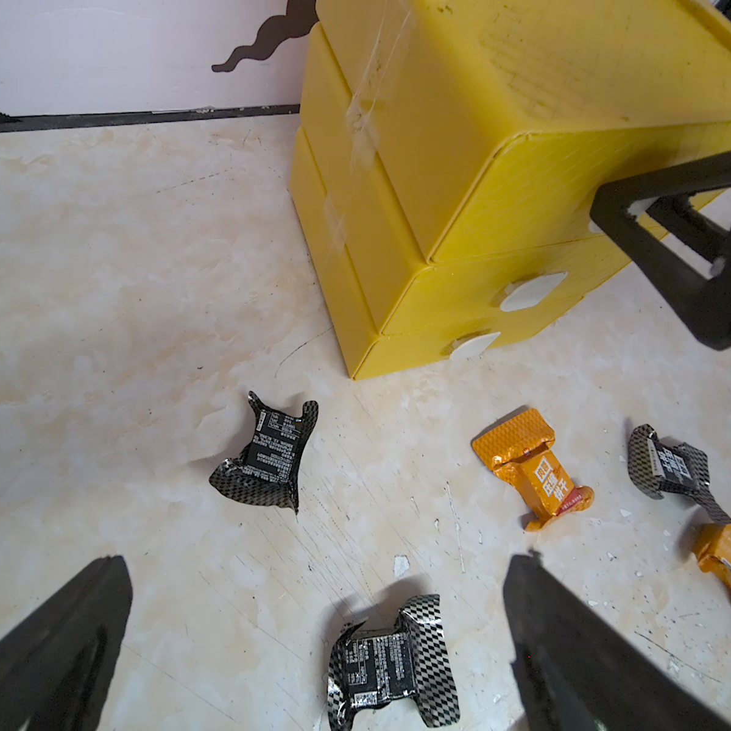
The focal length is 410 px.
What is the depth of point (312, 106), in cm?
30.6
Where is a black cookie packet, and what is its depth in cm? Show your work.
Pixel: (256, 478)
Edges: (251, 504), (271, 408)
Span in pixels = √((271 - 251)² + (504 - 408)²) = 98 px
True span ≈ 6.4 cm
Distance = focal length · true span / span in pixels = 410 · 6.4 / 98 = 26.8 cm
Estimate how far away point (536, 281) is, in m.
0.253
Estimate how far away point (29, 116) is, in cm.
42.0
